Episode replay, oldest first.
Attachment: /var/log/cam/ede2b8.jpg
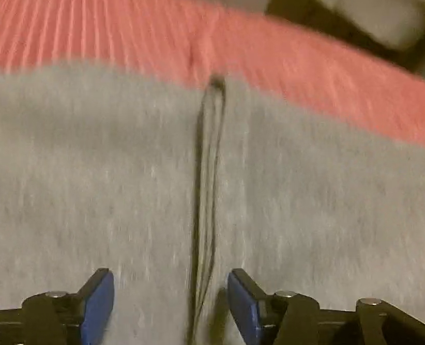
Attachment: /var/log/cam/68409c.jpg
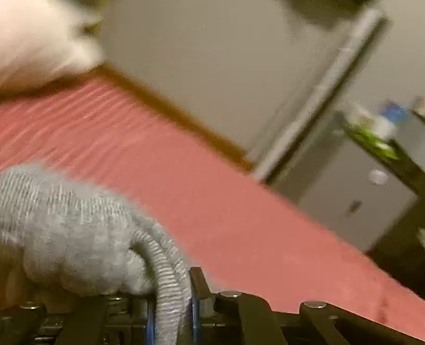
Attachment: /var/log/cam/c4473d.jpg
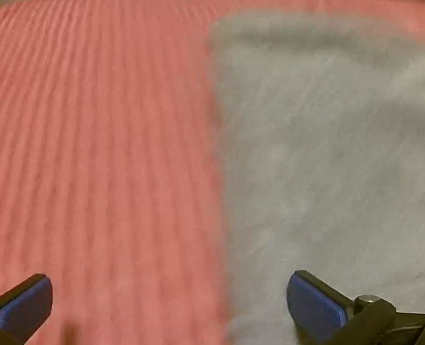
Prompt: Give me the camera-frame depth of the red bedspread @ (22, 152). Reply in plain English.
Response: The red bedspread @ (22, 152) sits about 26.3 centimetres away.

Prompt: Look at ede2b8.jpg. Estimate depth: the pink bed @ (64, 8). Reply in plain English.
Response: Somewhere near 41.1 centimetres.

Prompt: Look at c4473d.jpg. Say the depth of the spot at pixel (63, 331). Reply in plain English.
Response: Maybe 17.3 centimetres.

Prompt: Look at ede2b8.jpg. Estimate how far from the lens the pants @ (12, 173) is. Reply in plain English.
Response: It's roughly 21.0 centimetres from the lens.

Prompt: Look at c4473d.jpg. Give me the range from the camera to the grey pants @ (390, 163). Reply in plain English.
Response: The grey pants @ (390, 163) sit about 20.9 centimetres away.

